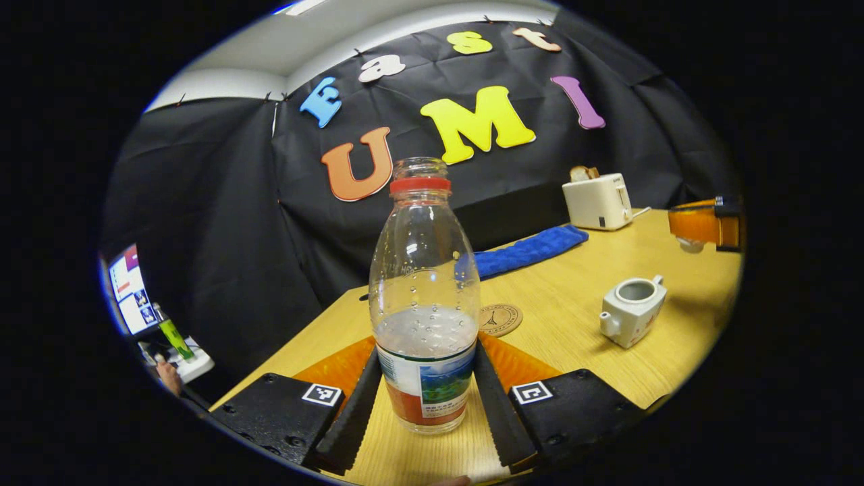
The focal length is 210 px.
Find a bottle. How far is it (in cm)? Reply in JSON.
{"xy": [424, 281], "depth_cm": 9.1}
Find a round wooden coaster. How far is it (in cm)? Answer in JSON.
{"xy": [499, 314], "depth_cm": 28.5}
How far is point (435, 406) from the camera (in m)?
0.091
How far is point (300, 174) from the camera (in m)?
0.685
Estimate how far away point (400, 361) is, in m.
0.090
